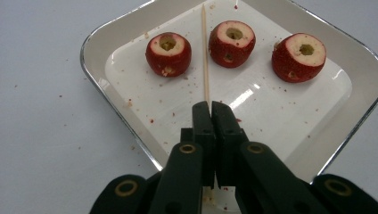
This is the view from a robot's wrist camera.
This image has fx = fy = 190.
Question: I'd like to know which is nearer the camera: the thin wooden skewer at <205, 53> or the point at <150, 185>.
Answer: The point at <150, 185>

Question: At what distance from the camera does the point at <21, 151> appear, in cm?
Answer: 10.8 cm

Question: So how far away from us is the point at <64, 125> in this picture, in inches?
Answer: 4.6 in

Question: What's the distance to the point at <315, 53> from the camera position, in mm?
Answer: 118 mm

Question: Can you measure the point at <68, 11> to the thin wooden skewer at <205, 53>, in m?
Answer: 0.124 m

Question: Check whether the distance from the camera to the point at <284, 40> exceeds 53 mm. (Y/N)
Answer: Y

